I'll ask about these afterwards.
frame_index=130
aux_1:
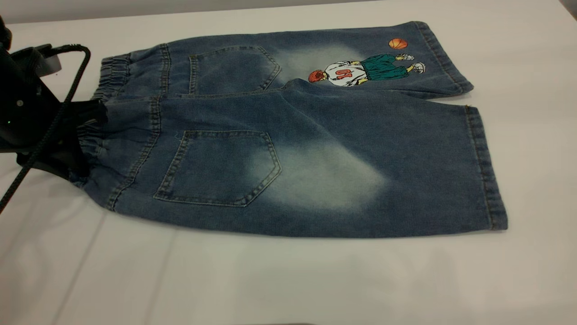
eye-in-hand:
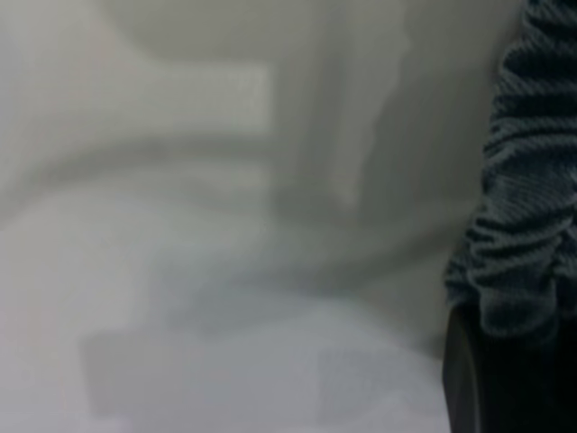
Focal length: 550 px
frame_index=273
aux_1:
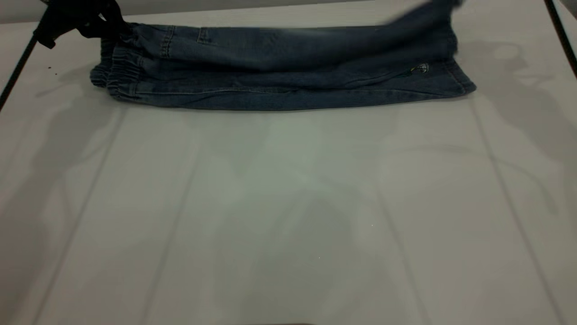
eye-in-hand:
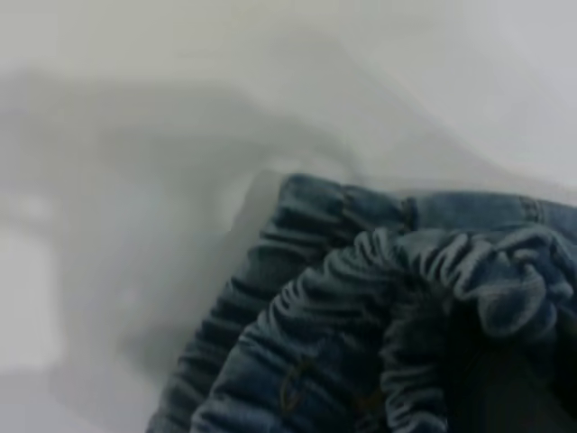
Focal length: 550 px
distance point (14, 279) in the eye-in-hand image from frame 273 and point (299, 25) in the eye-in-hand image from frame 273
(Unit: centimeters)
roughly 17.1 cm
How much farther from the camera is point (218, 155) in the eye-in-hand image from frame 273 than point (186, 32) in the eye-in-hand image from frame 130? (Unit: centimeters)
8.2 cm
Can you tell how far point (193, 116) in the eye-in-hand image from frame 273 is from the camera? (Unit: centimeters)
roughly 25.4 cm
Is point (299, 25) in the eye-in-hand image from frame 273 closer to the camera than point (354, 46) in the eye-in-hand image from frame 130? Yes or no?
no
